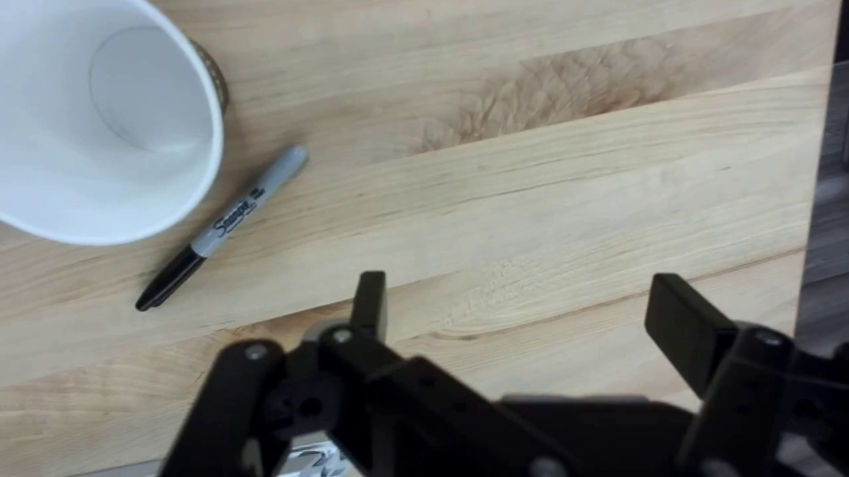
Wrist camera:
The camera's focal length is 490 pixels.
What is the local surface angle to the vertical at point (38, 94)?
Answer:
3°
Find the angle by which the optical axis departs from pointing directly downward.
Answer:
24°
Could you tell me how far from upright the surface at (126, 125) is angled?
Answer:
86°
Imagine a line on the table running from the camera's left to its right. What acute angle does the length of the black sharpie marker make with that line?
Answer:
41°
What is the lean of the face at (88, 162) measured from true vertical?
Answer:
4°
